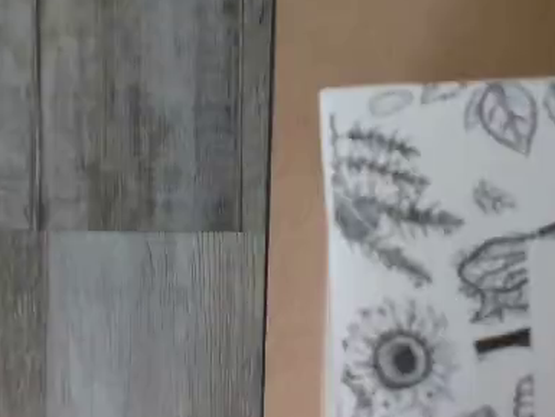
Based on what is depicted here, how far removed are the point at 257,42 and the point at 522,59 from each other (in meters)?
0.124

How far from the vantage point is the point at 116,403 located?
0.367 meters

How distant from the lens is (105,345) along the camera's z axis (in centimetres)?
36.8

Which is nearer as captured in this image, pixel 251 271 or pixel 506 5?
pixel 506 5

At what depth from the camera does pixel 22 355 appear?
1.213ft

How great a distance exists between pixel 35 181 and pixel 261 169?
0.096 metres

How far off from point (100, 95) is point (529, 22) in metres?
0.181

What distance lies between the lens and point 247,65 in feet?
1.218

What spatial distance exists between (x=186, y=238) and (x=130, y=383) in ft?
0.213

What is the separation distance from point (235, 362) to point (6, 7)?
17.9 centimetres

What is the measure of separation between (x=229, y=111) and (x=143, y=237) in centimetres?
6.5

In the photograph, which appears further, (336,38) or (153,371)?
(153,371)

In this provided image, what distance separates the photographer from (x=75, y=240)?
371mm

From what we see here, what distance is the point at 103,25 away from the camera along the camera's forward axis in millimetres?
375

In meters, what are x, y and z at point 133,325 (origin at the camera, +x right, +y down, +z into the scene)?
(-0.061, 0.049, 0.368)

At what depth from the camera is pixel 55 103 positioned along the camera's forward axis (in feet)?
1.229

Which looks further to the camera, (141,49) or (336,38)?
(141,49)

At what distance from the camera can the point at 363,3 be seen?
0.965ft

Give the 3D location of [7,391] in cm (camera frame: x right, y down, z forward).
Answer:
(-11.3, 7.7, 36.9)

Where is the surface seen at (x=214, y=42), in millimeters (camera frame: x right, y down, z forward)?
(-27, -70, 372)

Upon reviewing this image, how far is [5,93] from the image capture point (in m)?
0.376
